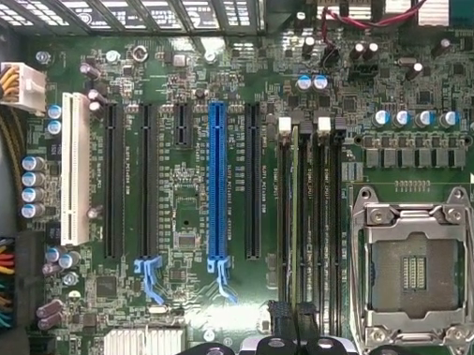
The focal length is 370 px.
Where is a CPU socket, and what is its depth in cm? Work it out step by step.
Location: (418, 294)
Edges: (418, 344), (419, 203)
Apparent size = √((419 − 418)² + (344 − 203)²) = 141 px
Real size ≈ 8.4 cm
Depth = focal length × real size / apparent size = 370 × 8.4 / 141 = 22.0 cm
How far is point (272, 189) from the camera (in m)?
0.222
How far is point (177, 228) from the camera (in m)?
0.221
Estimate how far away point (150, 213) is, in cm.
21.7
